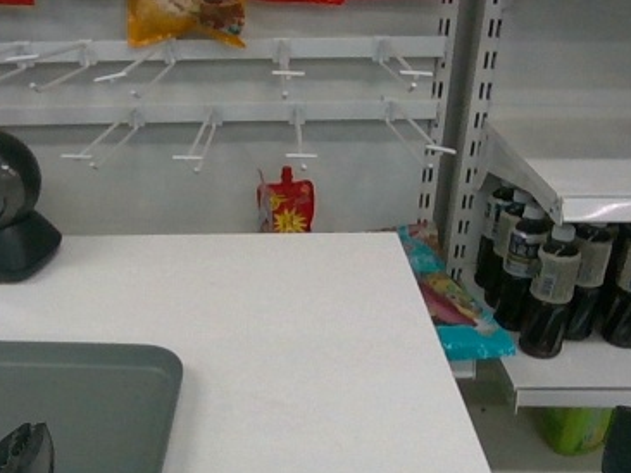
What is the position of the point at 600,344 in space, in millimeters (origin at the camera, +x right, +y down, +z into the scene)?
(439, 168, 1097)

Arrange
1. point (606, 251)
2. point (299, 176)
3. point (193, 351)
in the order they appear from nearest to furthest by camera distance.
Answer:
point (193, 351), point (606, 251), point (299, 176)

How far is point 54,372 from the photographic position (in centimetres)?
50.8

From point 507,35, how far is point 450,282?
1.291 ft

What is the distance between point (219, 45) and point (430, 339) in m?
0.66

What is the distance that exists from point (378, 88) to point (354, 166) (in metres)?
0.13

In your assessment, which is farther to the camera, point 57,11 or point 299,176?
point 299,176

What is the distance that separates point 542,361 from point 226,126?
0.61m

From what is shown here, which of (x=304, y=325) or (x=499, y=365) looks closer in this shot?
(x=304, y=325)

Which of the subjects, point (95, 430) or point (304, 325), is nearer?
point (95, 430)

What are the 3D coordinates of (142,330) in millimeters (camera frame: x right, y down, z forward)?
(-144, 78, 569)

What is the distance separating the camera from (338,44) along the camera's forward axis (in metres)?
1.09

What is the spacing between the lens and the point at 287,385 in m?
0.51

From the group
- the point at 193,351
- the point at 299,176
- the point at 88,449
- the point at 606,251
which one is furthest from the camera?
the point at 299,176

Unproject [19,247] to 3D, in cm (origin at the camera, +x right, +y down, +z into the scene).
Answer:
(-27.5, 1.0, 63.2)

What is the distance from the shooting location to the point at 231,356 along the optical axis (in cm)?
54.3

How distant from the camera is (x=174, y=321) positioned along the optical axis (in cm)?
58.5

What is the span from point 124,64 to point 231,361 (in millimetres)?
691

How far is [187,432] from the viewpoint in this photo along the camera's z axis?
1.509 feet

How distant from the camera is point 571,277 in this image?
39.84 inches

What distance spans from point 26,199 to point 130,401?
244 mm

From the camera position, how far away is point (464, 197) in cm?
122.9

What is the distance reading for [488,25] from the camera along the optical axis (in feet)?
3.66
